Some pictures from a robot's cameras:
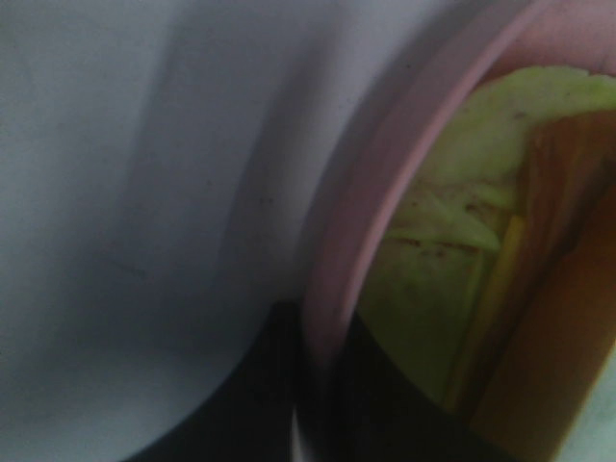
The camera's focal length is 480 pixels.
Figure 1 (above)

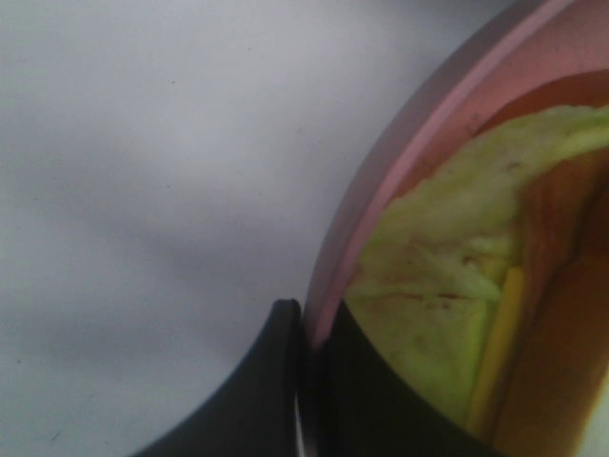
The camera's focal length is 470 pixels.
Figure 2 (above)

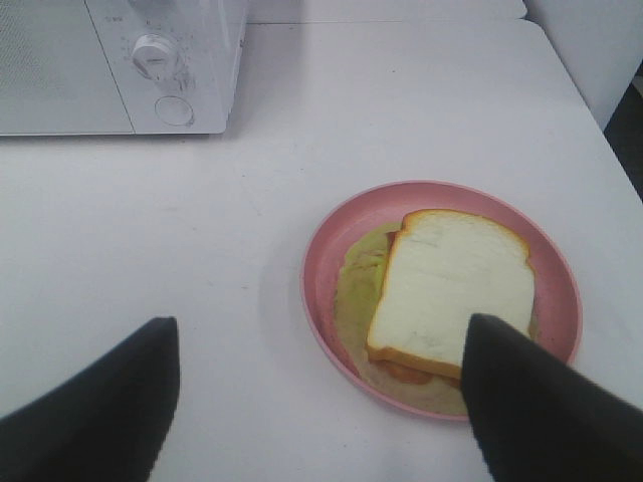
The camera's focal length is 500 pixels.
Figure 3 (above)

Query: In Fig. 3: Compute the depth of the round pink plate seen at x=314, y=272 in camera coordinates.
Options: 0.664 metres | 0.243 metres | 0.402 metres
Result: 0.402 metres
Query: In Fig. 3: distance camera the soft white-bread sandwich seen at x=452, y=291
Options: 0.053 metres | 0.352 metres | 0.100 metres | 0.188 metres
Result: 0.352 metres
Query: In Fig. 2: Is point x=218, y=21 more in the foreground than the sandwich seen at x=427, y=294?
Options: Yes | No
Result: No
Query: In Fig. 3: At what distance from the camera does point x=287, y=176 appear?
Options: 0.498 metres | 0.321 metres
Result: 0.498 metres
